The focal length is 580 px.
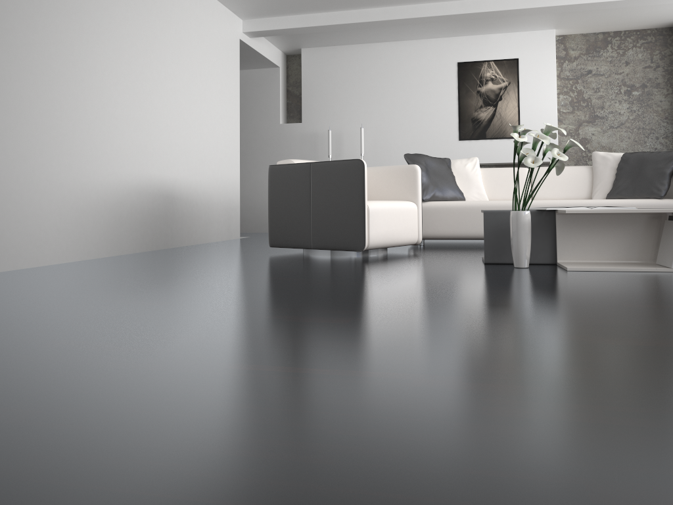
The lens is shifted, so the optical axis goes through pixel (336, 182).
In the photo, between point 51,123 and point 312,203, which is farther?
point 312,203

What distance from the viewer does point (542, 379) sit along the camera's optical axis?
3.74ft

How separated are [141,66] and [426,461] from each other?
4.38 metres

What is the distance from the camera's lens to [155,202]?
4777 mm

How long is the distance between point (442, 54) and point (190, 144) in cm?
364

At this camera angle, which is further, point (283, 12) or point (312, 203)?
point (283, 12)

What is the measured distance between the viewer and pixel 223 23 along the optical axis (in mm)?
6146

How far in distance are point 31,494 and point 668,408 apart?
0.97m

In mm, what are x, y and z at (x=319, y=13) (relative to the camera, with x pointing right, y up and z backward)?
(-187, 1888, -6446)

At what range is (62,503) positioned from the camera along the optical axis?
677mm

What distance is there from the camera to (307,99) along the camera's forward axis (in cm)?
783

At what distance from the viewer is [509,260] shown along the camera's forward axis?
11.0ft

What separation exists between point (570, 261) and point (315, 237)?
65.2 inches

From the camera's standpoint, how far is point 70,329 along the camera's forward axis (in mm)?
1663

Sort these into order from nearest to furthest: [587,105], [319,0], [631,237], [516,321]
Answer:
[516,321], [631,237], [319,0], [587,105]

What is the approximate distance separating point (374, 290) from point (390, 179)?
2.20 m

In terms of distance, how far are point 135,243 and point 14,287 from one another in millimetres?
1902

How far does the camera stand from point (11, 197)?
10.8 feet

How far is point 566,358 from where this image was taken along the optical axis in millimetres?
1298

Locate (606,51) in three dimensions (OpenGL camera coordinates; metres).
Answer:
(3.38, 1.64, -7.24)

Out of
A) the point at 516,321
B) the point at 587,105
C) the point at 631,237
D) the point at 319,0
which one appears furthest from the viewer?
the point at 587,105

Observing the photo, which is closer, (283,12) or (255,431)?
(255,431)

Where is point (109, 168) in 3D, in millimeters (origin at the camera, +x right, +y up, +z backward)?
(-1642, 104, -4184)
